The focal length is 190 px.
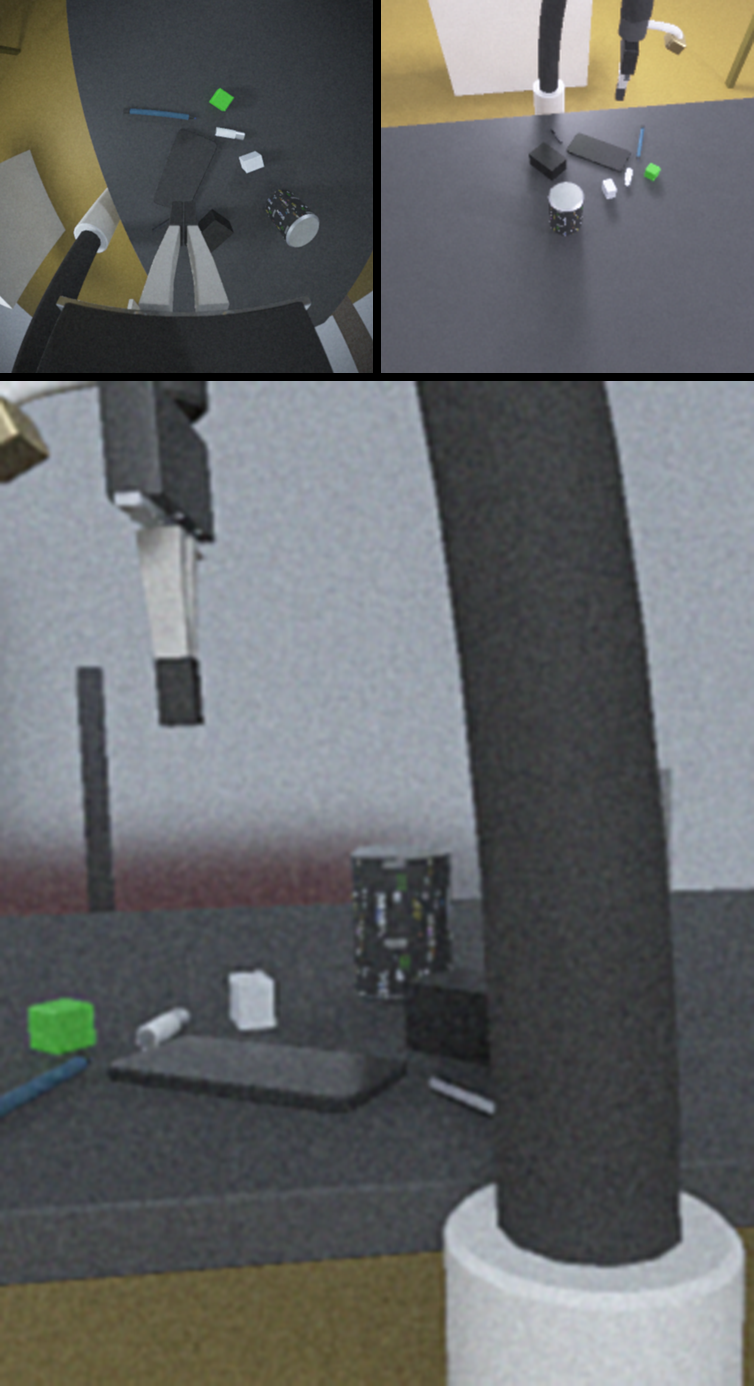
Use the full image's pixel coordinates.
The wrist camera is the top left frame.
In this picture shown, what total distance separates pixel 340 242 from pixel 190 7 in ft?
2.438

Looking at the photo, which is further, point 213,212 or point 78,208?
point 78,208

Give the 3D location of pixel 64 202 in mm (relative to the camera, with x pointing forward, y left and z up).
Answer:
(1333, 1035, -130)

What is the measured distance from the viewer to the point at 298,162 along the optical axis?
339 millimetres

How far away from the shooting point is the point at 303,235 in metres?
0.278

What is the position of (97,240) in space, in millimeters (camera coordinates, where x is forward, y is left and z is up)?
(370, 199, -119)

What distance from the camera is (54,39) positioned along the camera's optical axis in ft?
2.640

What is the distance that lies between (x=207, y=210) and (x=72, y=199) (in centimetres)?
136.1

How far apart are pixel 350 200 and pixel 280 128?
13.09 inches

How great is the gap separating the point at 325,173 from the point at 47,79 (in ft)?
5.394

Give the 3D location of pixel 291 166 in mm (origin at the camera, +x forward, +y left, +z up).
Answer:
(342, -218, 43)

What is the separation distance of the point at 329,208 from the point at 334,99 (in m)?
0.275

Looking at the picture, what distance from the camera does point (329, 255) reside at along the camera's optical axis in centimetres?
46.8

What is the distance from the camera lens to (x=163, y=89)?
283 millimetres

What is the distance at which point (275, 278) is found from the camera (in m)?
0.489

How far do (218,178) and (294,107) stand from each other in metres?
0.209

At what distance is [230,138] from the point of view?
0.320 meters

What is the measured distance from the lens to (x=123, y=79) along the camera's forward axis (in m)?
0.272

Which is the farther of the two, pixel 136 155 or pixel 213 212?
pixel 213 212

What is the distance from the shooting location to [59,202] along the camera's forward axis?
1.333 metres
